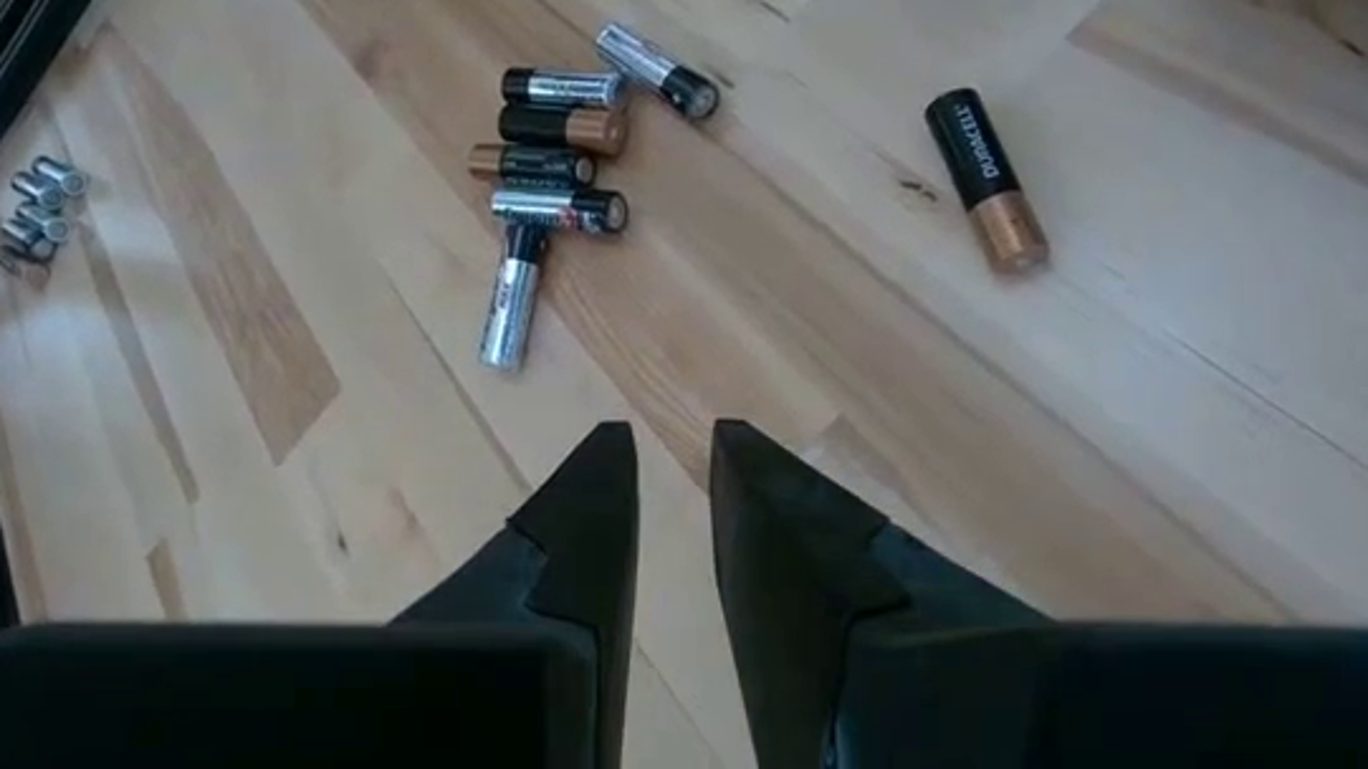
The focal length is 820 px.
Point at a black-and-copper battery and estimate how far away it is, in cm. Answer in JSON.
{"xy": [1012, 236], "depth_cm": 19.7}
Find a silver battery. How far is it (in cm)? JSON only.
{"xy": [51, 170], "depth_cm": 49.1}
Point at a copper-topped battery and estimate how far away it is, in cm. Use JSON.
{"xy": [590, 127], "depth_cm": 27.4}
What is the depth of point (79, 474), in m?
0.414
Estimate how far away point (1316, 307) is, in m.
0.172
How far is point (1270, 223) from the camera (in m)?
0.179
